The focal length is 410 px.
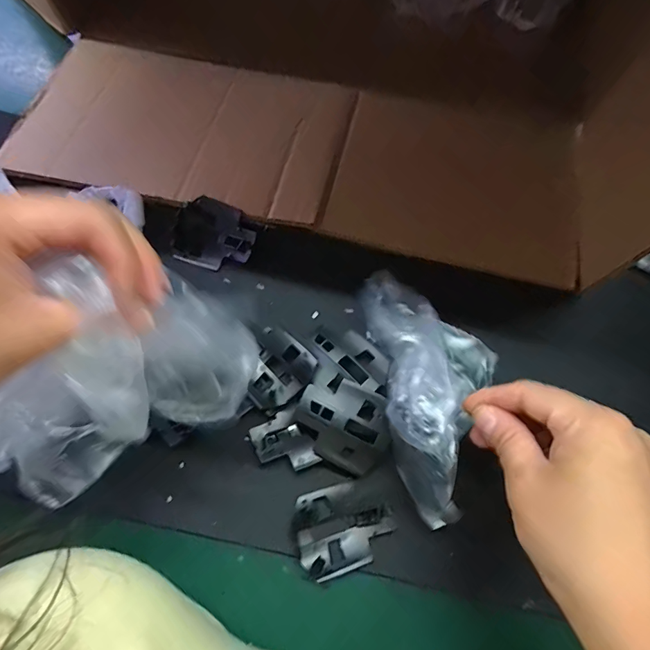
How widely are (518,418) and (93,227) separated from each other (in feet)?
0.719

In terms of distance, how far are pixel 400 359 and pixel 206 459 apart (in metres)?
0.152

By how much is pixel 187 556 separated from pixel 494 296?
0.307m

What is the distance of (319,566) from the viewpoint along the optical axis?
26.0 cm

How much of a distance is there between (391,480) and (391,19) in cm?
42.6

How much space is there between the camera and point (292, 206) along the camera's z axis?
1.088ft

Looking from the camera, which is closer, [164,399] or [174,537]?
[164,399]

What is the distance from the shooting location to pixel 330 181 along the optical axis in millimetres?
347

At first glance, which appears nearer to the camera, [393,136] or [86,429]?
[86,429]

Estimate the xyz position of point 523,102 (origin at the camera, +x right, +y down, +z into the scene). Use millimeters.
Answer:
(185, -207, 385)

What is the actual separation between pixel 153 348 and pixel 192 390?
0.114ft

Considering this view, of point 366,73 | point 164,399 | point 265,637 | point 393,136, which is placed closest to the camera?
point 164,399

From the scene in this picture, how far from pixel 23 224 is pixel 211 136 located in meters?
0.253

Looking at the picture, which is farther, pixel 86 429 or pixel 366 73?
pixel 366 73

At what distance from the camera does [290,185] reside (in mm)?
343

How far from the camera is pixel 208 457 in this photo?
0.289 m

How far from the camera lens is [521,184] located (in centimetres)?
40.8

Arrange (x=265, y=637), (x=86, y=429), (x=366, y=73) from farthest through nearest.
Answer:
(x=366, y=73), (x=265, y=637), (x=86, y=429)

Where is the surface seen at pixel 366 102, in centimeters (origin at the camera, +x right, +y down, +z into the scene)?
(3.8, -20.8, 38.6)

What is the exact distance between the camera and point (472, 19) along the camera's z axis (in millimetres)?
400

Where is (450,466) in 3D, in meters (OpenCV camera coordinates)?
(0.068, 0.077, 0.225)

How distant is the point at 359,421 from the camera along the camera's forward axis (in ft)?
0.895

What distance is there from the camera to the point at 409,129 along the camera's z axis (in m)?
0.379
